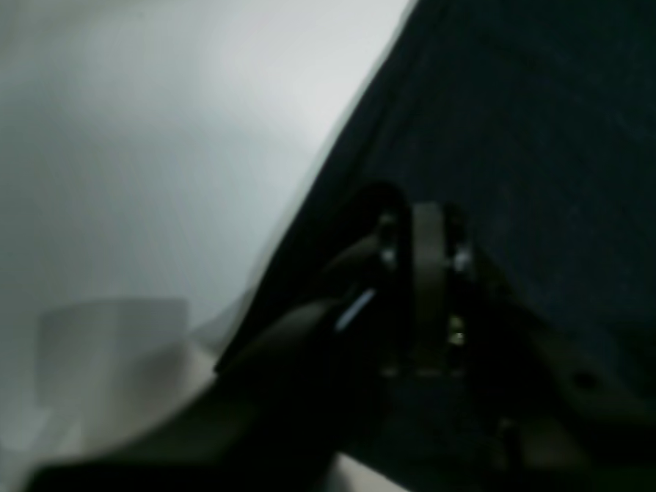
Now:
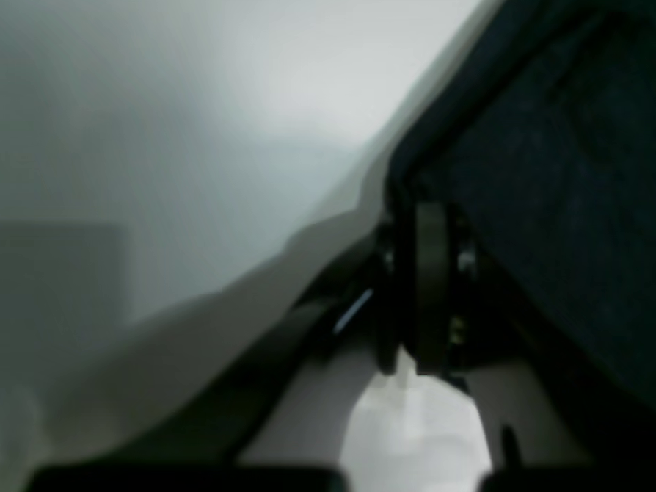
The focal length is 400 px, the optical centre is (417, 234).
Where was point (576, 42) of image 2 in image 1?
[411, 137]
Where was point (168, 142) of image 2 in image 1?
[83, 283]
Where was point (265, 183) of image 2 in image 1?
[156, 302]
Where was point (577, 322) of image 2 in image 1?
[424, 379]
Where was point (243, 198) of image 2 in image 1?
[140, 317]
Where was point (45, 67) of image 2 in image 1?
out of view
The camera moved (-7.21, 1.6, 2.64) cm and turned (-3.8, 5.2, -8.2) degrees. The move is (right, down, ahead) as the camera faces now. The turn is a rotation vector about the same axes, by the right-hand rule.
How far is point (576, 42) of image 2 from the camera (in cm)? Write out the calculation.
Match in image 1: (411, 137)
Lens distortion: small
Corrected for the turn = (411, 137) rotated by (3.8, -5.2, 8.2) degrees = (390, 106)
Parallax in x = 390 − 576 = -186 px
Pixels from centre = 390 − 417 = -27 px
Depth = (focal length × move right − pixels from centre × move ahead) / parallax = (400 × (-7.21) − (-27) × 2.64) / (-186) = (-2884 − (-71.28)) / (-186) = -2812.72 / (-186) = 15.1 cm
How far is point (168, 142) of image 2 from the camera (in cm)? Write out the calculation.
Match in image 1: (83, 283)
Lens distortion: small
Corrected for the turn = (83, 283) rotated by (3.8, -5.2, 8.2) degrees = (15, 205)
Parallax in x = 15 − 168 = -153 px
Pixels from centre = 15 − 417 = -402 px
Depth = (focal length × move right − pixels from centre × move ahead) / parallax = (400 × (-7.21) − (-402) × 2.64) / (-153) = (-2884 − (-1061.28)) / (-153) = -1822.72 / (-153) = 11.9 cm
